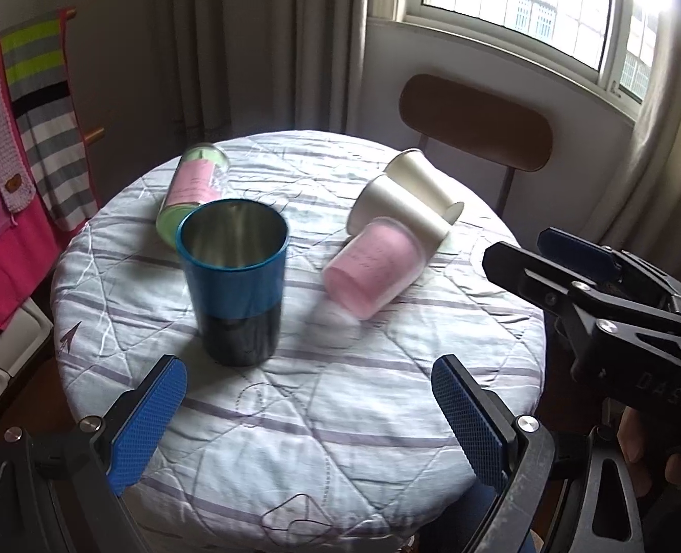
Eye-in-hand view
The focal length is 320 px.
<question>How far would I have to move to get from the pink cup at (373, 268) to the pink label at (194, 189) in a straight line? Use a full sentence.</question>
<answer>Measured in 3D, the distance from the pink cup at (373, 268) to the pink label at (194, 189) is 183 millimetres.</answer>
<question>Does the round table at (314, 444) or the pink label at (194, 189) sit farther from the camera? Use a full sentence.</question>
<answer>Of the round table at (314, 444) and the pink label at (194, 189), the camera is farther from the pink label.</answer>
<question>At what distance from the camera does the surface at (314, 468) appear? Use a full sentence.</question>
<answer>Relative to the camera, the surface at (314, 468) sits at a depth of 177 millimetres.</answer>
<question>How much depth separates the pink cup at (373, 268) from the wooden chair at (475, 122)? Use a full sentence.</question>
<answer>Taking the pink cup at (373, 268) as the reference, the wooden chair at (475, 122) is farther away by 478 millimetres.</answer>
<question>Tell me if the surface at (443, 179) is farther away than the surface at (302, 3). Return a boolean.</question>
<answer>false</answer>
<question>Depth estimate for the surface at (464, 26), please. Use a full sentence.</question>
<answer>The surface at (464, 26) is at a depth of 693 millimetres.</answer>
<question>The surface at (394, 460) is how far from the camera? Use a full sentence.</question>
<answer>The estimated depth of the surface at (394, 460) from the camera is 185 millimetres.</answer>
